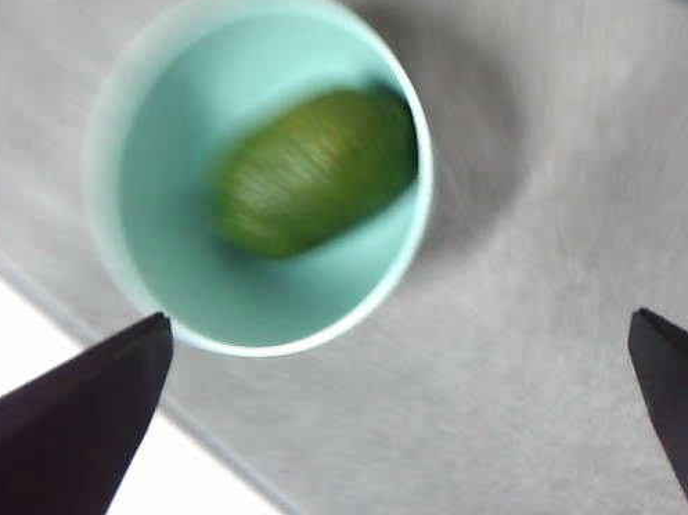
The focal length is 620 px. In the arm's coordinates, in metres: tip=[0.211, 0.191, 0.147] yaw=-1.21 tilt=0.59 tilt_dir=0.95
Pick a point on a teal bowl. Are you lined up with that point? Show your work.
Teal bowl: at (242, 50)
Where the gripper would land: (508, 294)
Error right in the image ≈ -0.095 m
Error up in the image ≈ 0.091 m
Image right, in the arm's axes = (cos(yaw), sin(yaw)) = (cos(-1.21), sin(-1.21)) = (0.353, -0.936)
Image up, in the arm's axes = (-sin(yaw), cos(yaw)) = (0.936, 0.353)
Move = error right × image right + error up × image up = -0.095 × (0.353, -0.936) + 0.091 × (0.936, 0.353) = (0.052, 0.121) m
Target = tip + move = (0.211, 0.191) + (0.052, 0.121) = (0.263, 0.312) m
Length of the move = √(0.052² + 0.121²) = 0.132 m
Lined up (within 0.02 m)? 0.132 ≥ 0.02, so no
